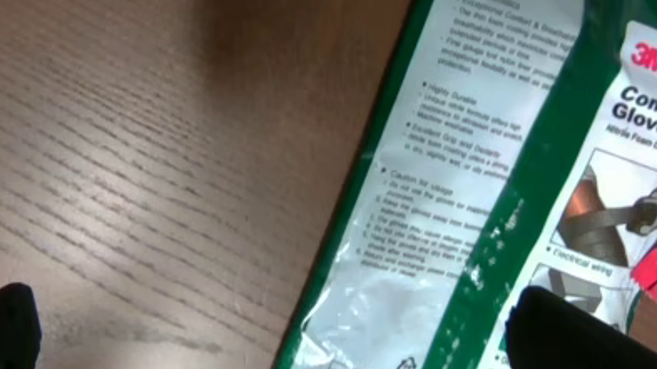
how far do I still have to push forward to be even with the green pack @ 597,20 115 millimeters
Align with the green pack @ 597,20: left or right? right
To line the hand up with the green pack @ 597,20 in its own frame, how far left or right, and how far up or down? 115 millimeters to the right / 22 millimeters up
